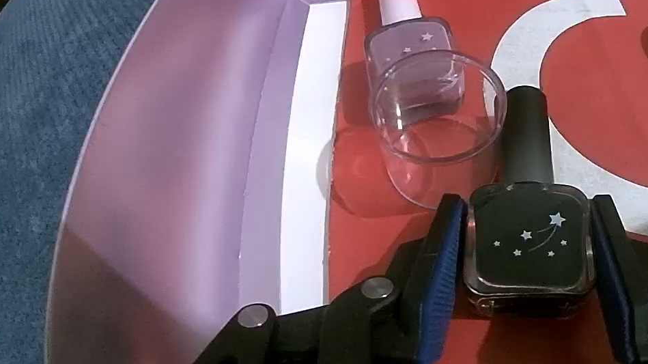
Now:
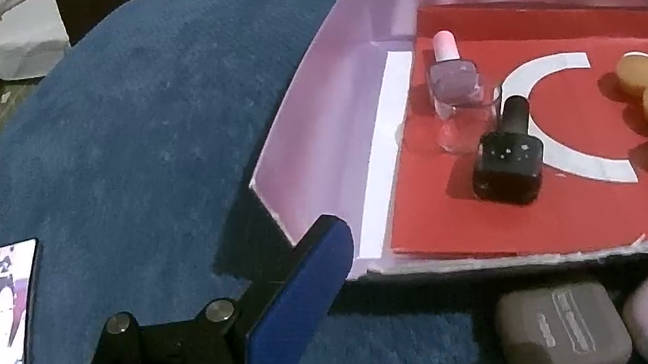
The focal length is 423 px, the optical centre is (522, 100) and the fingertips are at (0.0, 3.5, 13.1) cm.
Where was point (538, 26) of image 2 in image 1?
out of view
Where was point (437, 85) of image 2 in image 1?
[384, 73]
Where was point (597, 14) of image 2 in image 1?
out of view
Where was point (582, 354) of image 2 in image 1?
out of view
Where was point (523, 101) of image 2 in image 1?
[536, 97]
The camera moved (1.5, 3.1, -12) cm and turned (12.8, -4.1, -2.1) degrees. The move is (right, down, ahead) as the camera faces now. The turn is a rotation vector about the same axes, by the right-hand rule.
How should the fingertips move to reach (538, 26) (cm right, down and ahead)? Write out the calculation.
In image 1: out of view, so can't triangulate
Depth: about 34.3 cm
Right of the camera = (x - centre x) * depth / focal length = (538 - 522) * 34.3 / 423 = 1.3 cm
Down from the camera = (y - centre y) * depth / focal length = (26 - 100) * 34.3 / 423 = -6.0 cm
Offset = (right, down, depth) - fingertips = (1.3, -6.0, 34.3) - (0.0, 3.5, 13.1) = (1.3, -9.5, 21.2) cm
Would the fingertips close on that exact spot? no
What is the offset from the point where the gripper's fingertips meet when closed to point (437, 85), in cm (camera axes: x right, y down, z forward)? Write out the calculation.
In image 1: (384, 73)
Lens distortion: small
Corrected for the turn = (384, 73) rotated by (-12.8, 4.1, 2.1) degrees = (415, 163)
Shift in y = 163 - 85 = 78 px
Pixels from centre = 163 - 100 = 63 px
Depth = (focal length * move down - pixels from centre * move ahead) / shift = (423 * 3.1 - 63 * (-12)) / 78 = (1311.3 - (-756)) / 78 = 2067.3 / 78 = 26.5 cm
Right of the camera = (x - centre x) * depth / focal length = (437 - 522) * 26.5 / 423 = -5.3 cm
Down from the camera = (y - centre y) * depth / focal length = (85 - 100) * 26.5 / 423 = -0.9 cm
Offset = (right, down, depth) - fingertips = (-5.3, -0.9, 26.5) - (0.0, 3.5, 13.1) = (-5.3, -4.4, 13.4) cm
Would the fingertips close on that exact spot? no
